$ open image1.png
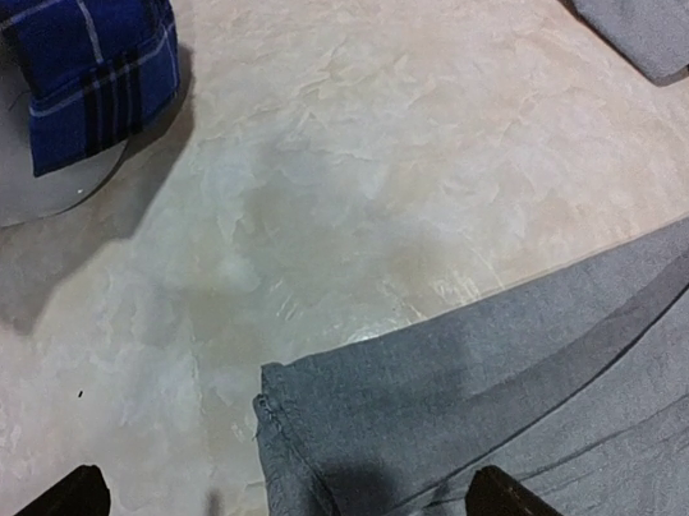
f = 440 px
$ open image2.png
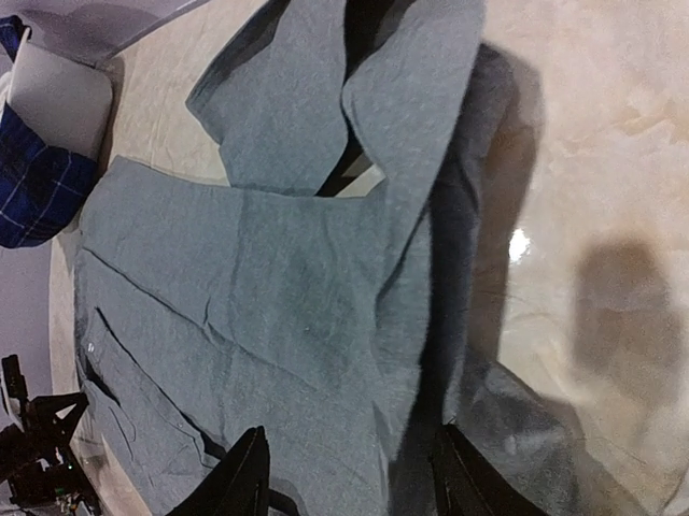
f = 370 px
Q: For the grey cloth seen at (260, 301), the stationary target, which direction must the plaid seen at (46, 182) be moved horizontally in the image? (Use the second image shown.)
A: Right
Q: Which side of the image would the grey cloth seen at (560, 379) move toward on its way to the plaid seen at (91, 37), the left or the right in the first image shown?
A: Left
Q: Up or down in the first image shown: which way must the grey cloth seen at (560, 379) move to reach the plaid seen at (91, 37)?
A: Up
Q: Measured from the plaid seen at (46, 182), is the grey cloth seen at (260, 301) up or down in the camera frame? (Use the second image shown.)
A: Down
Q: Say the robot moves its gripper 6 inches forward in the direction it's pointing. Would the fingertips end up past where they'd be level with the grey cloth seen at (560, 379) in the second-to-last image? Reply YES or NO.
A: YES
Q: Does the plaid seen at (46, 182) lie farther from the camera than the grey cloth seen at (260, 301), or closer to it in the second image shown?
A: Farther
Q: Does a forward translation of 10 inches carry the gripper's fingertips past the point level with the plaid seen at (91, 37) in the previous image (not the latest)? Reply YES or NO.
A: YES
